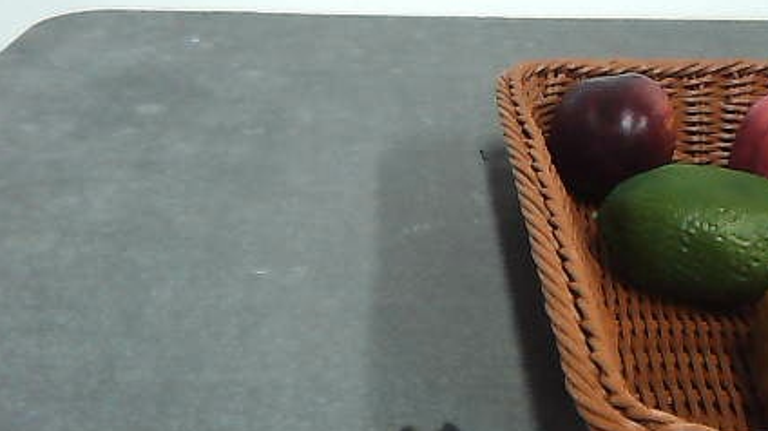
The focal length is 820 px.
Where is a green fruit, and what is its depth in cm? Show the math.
Pixel: (692, 232)
Edges: (708, 165), (708, 303)
Size in pixels = 303 − 165 = 138 px
True size ≈ 5.7 cm
Distance from the camera = focal length × true size / size in pixels = 820 × 5.7 / 138 = 33.9 cm
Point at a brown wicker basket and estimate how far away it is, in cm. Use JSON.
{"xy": [656, 377], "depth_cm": 30.4}
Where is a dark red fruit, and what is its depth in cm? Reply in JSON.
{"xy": [611, 133], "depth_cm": 38.5}
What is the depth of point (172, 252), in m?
0.38
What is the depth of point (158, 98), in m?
0.53
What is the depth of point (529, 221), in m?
0.30
